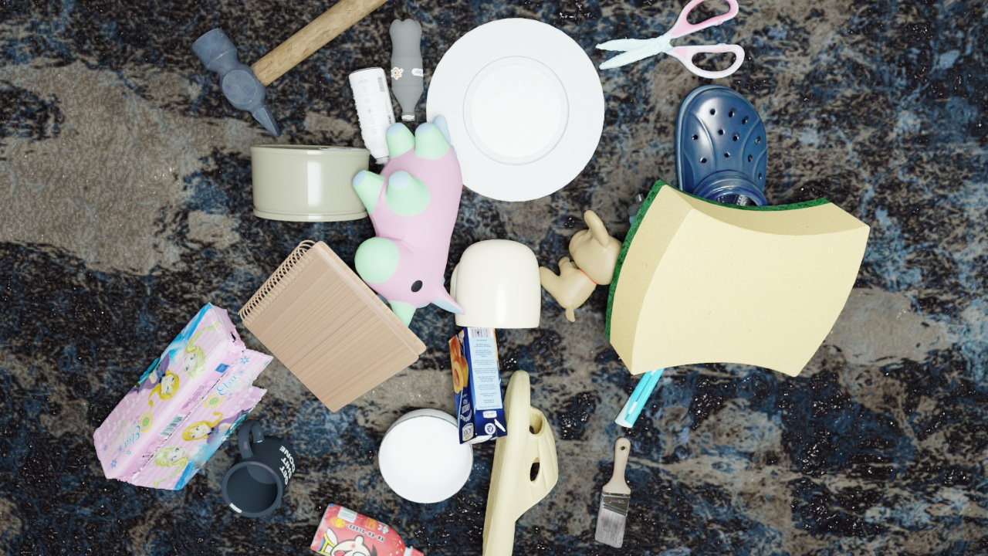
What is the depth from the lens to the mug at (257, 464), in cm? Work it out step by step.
Edge pixels: (260, 424), (232, 509)
Physical span across the view ≈ 11.0 cm
Apparent span = √((260 - 232)² + (509 - 424)²) = 89 px
Focal length ≈ 710 px
Depth = focal length × physical span / apparent span = 710 × 11.0 / 89 = 87.8 cm
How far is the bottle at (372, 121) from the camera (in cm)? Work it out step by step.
Edge pixels: (364, 68), (385, 163)
Physical span across the view ≈ 11.1 cm
Apparent span = √((385 - 364)² + (163 - 68)²) = 97 px
Depth = focal length × physical span / apparent span = 710 × 11.1 / 97 = 81.2 cm
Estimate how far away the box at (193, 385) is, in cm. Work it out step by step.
Edge pixels: (236, 329), (106, 477)
Physical span across the view ≈ 24.2 cm
Apparent span = √((236 - 106)² + (477 - 329)²) = 197 px
Depth = focal length × physical span / apparent span = 710 × 24.2 / 197 = 87.2 cm
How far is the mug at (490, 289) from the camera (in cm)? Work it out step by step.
Edge pixels: (450, 284), (540, 284)
Physical span across the view ≈ 10.5 cm
Apparent span = 540 - 450 = 90 px
Depth = focal length × physical span / apparent span = 710 × 10.5 / 90 = 82.8 cm
